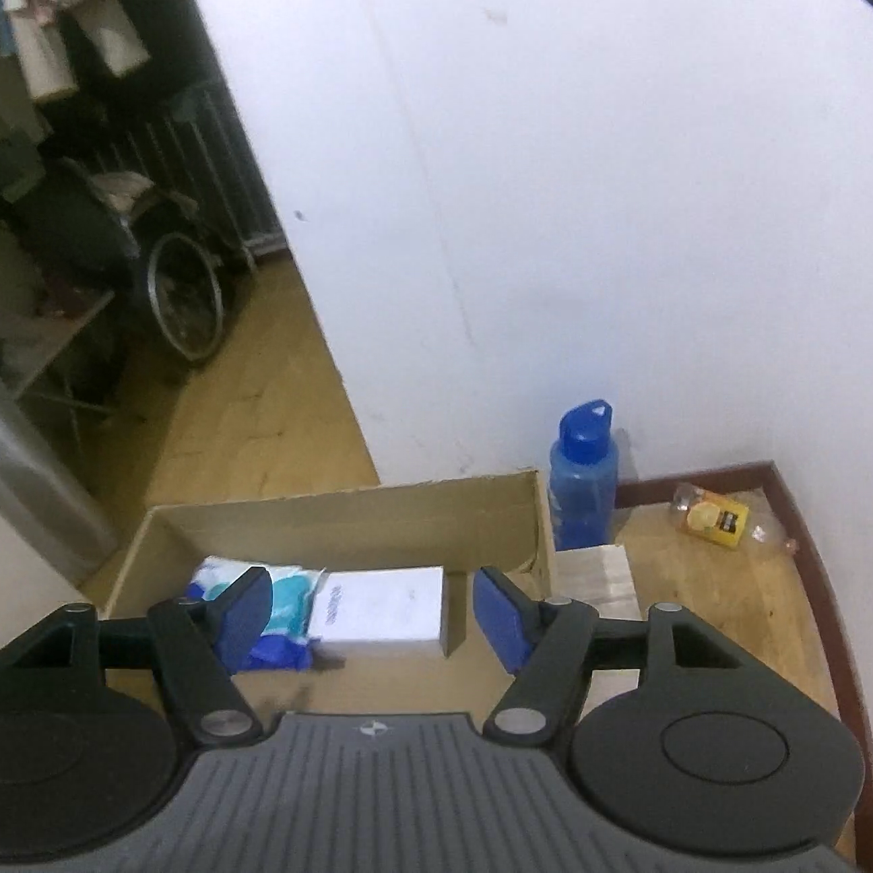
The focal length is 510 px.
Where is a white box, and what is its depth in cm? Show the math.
Position in the image: (383, 609)
Edges: (376, 570), (378, 653)
Apparent span = sqrt((378 - 376)^2 + (653 - 570)^2) = 83 px
Physical span: about 5.8 cm
Depth = focal length * physical span / apparent span = 510 * 5.8 / 83 = 35.6 cm
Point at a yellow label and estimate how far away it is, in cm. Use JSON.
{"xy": [716, 519], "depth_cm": 72.7}
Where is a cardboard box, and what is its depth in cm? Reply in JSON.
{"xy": [465, 525], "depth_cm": 34.8}
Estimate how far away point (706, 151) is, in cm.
45.8
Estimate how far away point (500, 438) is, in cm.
83.9
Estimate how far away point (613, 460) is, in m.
0.676
